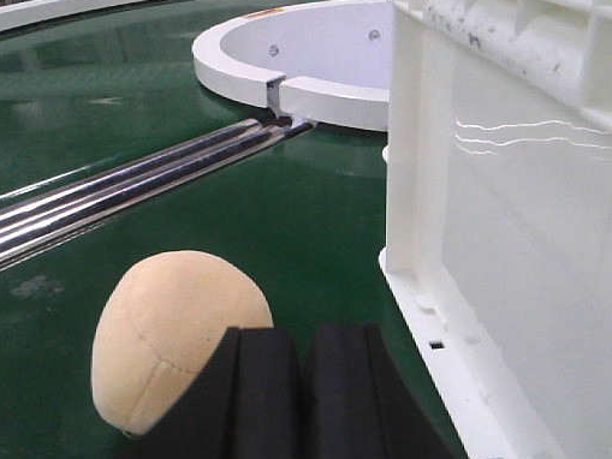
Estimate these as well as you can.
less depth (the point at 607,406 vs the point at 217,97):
point at 607,406
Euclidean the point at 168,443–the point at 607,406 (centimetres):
16.2
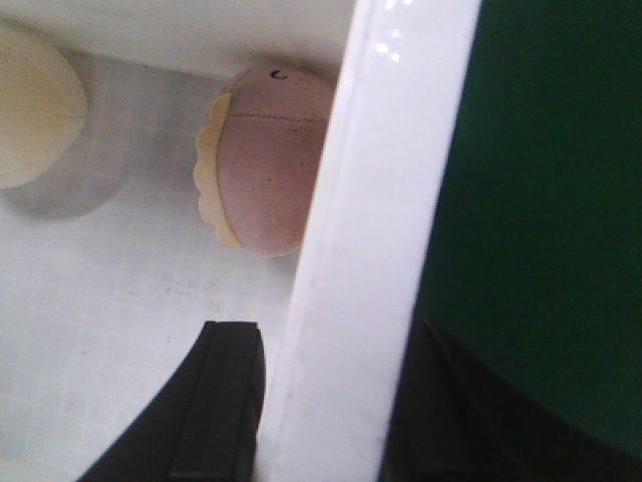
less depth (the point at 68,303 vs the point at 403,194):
point at 403,194
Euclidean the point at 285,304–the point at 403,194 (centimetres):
21.5
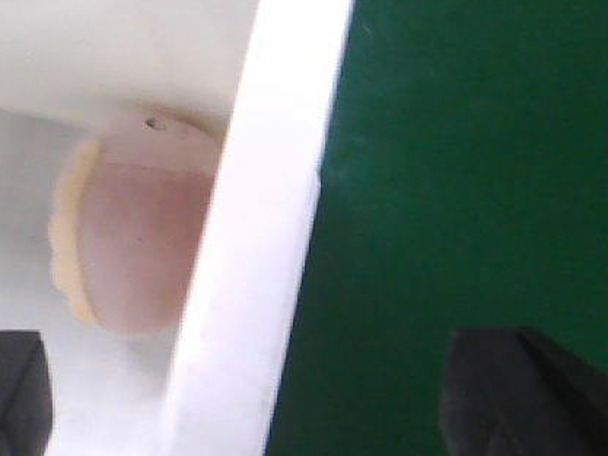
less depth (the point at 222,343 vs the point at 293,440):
point at 222,343
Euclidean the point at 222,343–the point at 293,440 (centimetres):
21.5
